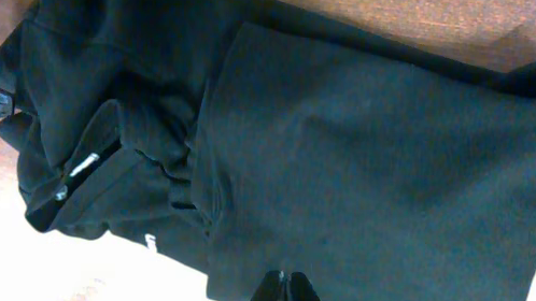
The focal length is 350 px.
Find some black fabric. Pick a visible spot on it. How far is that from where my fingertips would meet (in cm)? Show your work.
Where the fingertips would meet: pixel (283, 289), depth ≈ 9.5 cm
Black fabric: pixel (334, 156), depth ≈ 19.7 cm
Ahead = object depth − fingertip depth = 19.7 − 9.5 = 10.2 cm
Right of the fingertips ≈ 2.8 cm
Down from the fingertips ≈ -3.8 cm
Total distance = √(ahead² + right² + down²) = √(10.2² + 2.8² + (-3.8)²) = 11.2 cm
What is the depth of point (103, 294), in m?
0.320
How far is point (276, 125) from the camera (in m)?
0.201
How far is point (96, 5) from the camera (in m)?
0.235
